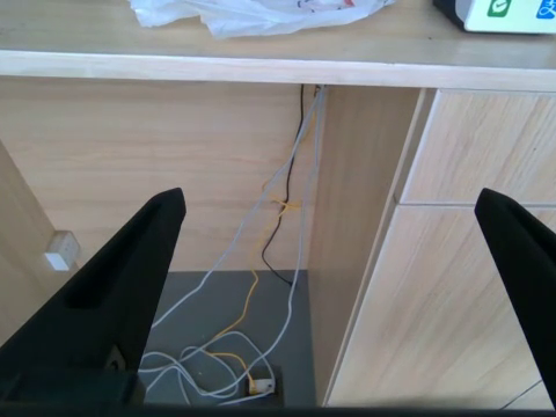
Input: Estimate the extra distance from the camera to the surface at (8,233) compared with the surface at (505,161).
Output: 60.2 cm
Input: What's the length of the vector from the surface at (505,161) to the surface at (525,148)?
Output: 2.0 cm
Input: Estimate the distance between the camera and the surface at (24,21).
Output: 31.6 cm
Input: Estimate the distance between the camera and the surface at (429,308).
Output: 55.8 cm
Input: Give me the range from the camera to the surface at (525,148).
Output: 33.3 cm
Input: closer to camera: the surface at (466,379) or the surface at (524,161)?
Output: the surface at (524,161)
